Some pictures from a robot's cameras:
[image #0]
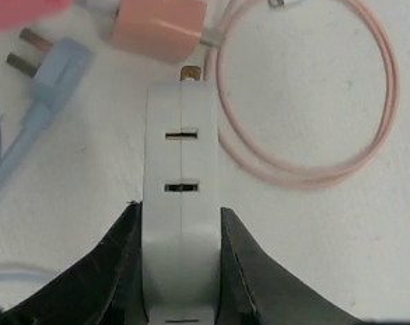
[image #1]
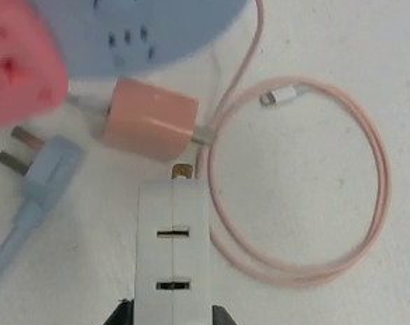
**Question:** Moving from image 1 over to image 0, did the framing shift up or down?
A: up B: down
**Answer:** B

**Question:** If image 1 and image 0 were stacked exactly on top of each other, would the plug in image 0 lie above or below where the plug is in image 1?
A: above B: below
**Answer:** A

